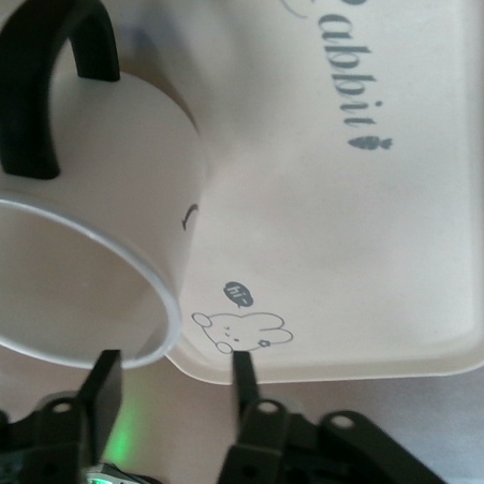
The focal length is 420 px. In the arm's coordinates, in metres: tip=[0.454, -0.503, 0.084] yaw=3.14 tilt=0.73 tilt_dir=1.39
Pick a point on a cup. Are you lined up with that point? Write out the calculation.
Cup: at (53, 245)
Where the gripper would land if lowered vertically: (205, 228)
Error right in the image ≈ -0.061 m
Error up in the image ≈ 0.027 m (measured parallel to the ground, though from here the point appears below the landing spot)
Image right, in the arm's axes = (cos(yaw), sin(yaw)) = (cos(3.14), sin(3.14)) = (-1.000, 0.002)
Image up, in the arm's axes = (-sin(yaw), cos(yaw)) = (-0.002, -1.000)
Move = error right × image right + error up × image up = -0.061 × (-1.000, 0.002) + 0.027 × (-0.002, -1.000) = (0.061, -0.027) m
Target = tip + move = (0.454, -0.503) + (0.061, -0.027) = (0.515, -0.530) m
Length of the move = √(0.061² + (-0.027)²) = 0.067 m
Lined up (within 0.02 m)? 0.067 ≥ 0.02, so no
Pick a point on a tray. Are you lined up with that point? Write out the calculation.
Tray: at (343, 98)
Where the gripper would land if lowered vertically: (205, 228)
Error right in the image ≈ 0.055 m
Error up in the image ≈ 0.080 m
Image right, in the arm's axes = (cos(yaw), sin(yaw)) = (cos(3.14), sin(3.14)) = (-1.000, 0.002)
Image up, in the arm's axes = (-sin(yaw), cos(yaw)) = (-0.002, -1.000)
Move = error right × image right + error up × image up = 0.055 × (-1.000, 0.002) + 0.080 × (-0.002, -1.000) = (-0.055, -0.080) m
Target = tip + move = (0.454, -0.503) + (-0.055, -0.080) = (0.399, -0.583) m
Length of the move = √((-0.055)² + (-0.080)²) = 0.097 m
Lined up (within 0.02 m)? 0.097 ≥ 0.02, so no
